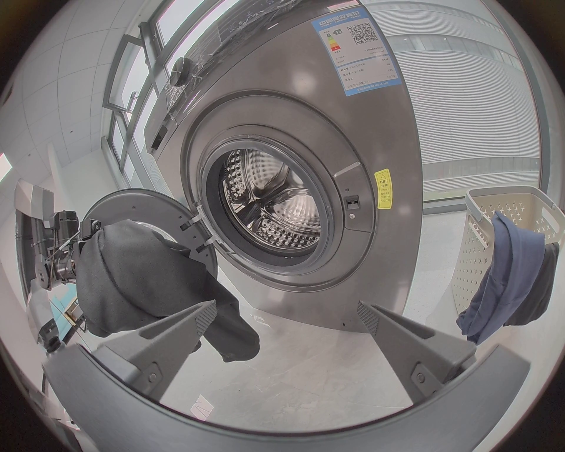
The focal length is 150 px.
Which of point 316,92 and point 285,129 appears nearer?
point 316,92

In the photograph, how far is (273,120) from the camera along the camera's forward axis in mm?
188

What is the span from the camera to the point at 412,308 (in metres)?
0.385

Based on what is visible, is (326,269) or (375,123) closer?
(375,123)

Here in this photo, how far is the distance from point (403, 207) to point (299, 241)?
13.04 inches

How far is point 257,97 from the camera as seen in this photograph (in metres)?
0.172

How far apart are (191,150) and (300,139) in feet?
0.806

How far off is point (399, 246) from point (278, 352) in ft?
1.718

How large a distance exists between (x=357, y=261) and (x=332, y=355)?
0.370 m

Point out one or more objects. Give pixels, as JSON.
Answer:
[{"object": "basket", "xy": [513, 193]}]

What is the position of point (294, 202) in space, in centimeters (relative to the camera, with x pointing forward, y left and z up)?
(59.6, -4.3, 9.2)

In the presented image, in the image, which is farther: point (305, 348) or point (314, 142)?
point (305, 348)

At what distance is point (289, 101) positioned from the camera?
161 mm

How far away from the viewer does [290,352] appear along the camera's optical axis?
0.438 meters

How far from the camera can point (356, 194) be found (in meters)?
0.198

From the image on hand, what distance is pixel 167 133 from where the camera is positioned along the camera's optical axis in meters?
0.272

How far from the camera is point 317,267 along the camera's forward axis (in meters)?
0.312

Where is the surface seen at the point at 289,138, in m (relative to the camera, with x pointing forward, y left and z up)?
(0.197, -0.009, 0.124)
